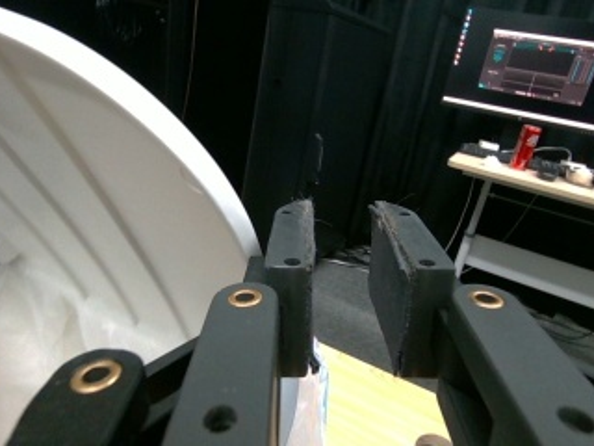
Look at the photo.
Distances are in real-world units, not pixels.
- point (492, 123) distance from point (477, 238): 0.50 m.
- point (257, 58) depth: 1.29 m.
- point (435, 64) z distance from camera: 1.81 m.
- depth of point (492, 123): 1.70 m.
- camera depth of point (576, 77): 1.38 m.
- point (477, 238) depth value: 1.69 m.
